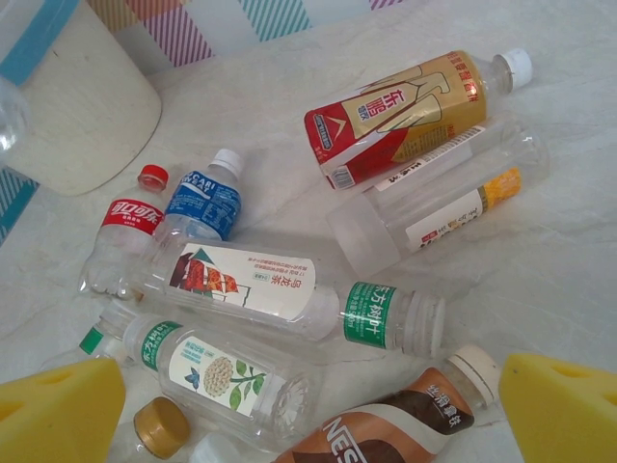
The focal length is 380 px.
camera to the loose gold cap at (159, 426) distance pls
It's about 26.1 centimetres away.

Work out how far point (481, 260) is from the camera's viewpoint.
Point (481, 260) sits about 27.0 centimetres away.

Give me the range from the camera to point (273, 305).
24.8 centimetres.

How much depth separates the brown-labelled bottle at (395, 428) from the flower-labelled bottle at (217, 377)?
Around 4.3 centimetres, I think.

